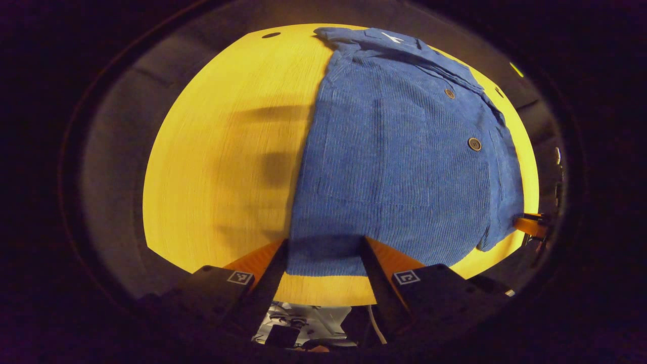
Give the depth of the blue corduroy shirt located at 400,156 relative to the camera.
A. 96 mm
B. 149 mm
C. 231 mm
B
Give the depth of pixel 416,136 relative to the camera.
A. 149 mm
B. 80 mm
A
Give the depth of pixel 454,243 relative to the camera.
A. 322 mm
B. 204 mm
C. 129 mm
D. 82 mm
C
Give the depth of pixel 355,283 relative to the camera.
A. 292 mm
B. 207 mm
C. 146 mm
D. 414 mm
C
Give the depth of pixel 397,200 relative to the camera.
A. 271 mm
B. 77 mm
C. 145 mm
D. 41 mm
C
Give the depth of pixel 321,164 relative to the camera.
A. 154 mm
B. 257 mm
A
